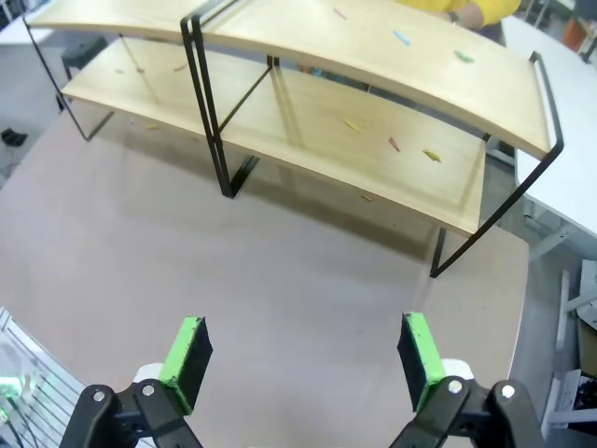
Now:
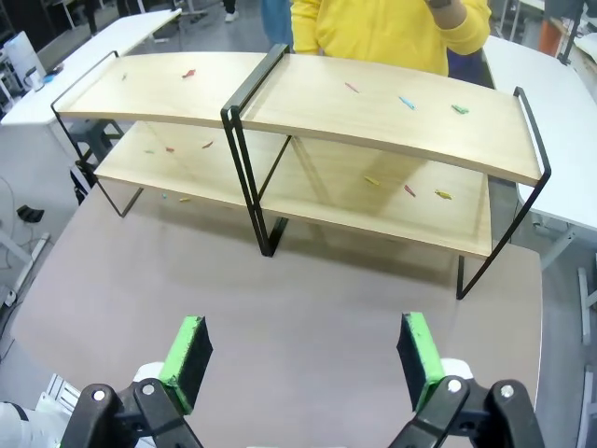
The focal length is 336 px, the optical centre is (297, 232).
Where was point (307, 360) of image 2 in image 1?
[252, 317]
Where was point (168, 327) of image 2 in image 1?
[113, 261]
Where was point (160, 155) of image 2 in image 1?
[130, 76]
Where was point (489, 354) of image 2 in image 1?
[456, 344]
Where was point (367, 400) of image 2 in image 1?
[312, 373]
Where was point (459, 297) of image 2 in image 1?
[433, 274]
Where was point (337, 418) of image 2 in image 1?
[275, 387]
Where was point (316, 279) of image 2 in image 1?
[277, 229]
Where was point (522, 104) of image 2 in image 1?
[538, 69]
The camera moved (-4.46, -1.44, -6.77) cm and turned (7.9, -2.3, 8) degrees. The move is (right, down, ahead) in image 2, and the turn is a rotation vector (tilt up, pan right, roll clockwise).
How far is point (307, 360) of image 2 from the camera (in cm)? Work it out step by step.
Match in image 1: (252, 317)
Lens distortion: too large to triangulate
Estimated depth ≈ 57.1 cm
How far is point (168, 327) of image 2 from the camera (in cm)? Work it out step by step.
Match in image 1: (113, 261)
Lens distortion: too large to triangulate
Estimated depth ≈ 62.1 cm
